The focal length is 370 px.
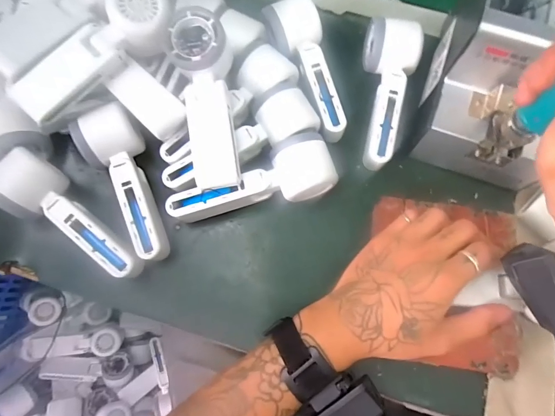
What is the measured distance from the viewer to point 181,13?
338 mm

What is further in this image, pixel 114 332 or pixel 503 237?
pixel 114 332

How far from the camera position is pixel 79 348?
2.412 ft

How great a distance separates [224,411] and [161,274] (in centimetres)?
14.4

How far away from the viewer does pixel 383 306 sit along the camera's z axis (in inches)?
11.37

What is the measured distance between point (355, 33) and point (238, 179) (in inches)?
9.25

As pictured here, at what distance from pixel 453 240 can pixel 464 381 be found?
152 mm

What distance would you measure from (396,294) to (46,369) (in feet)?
2.333

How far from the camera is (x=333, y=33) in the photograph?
429mm

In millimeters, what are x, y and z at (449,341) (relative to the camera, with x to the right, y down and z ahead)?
(134, 104, 289)

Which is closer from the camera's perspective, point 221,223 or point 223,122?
point 223,122

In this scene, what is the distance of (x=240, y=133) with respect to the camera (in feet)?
1.212

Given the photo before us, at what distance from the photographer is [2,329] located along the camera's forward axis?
30.32 inches

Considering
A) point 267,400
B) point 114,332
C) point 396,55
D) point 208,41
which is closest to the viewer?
point 267,400

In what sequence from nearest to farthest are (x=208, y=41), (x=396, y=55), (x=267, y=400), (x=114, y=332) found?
(x=267, y=400) < (x=208, y=41) < (x=396, y=55) < (x=114, y=332)

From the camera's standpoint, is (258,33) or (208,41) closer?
(208,41)

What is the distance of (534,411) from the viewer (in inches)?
13.43

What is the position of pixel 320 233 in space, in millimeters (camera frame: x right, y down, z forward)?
(48, 28, 404)

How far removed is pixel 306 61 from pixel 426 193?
19.1 cm

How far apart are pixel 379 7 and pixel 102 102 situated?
0.347m

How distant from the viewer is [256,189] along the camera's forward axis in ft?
1.195

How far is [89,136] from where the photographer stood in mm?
365

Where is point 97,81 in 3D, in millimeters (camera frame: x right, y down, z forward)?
(-172, -122, 361)
